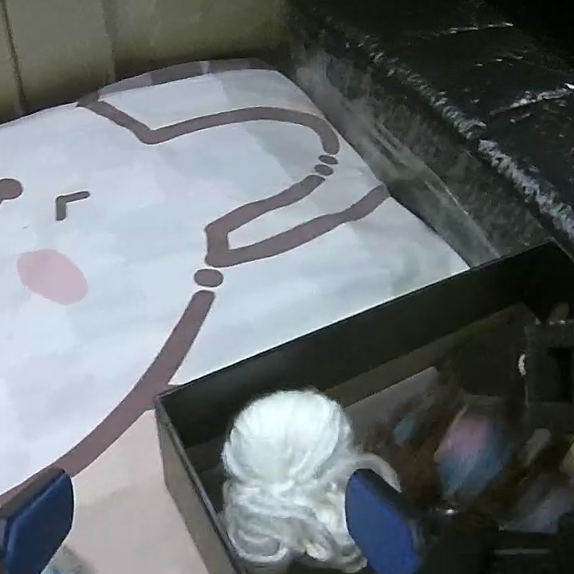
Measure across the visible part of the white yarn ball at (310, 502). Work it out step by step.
Real size ≈ 6.0 cm
Opposite edges: (310, 391), (310, 564)
Size in the image = 564 − 391 = 173 px
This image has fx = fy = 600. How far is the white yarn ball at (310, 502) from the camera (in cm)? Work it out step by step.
Depth = focal length × real size / size in the image = 600 × 6.0 / 173 = 20.8 cm
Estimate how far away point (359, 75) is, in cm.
33.2
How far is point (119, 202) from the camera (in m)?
0.337
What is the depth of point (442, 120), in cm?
28.9
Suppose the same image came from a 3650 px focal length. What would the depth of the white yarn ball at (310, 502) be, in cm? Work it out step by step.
Depth = focal length × real size / size in the image = 3650 × 6.0 / 173 = 126.6 cm
